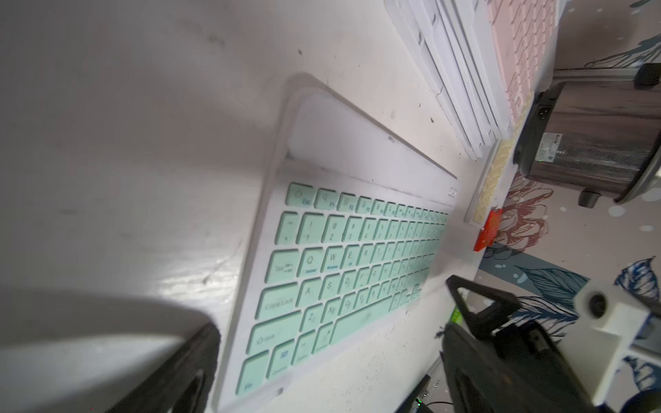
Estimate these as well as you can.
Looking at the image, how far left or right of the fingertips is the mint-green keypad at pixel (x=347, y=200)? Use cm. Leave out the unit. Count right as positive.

1.0

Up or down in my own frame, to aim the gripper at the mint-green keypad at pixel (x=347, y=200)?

up

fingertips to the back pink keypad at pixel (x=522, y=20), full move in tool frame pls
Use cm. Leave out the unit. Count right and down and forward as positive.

13.8, -12.1, 14.0

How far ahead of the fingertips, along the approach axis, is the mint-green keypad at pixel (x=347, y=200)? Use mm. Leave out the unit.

55

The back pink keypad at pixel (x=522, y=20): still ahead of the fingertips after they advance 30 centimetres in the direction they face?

No

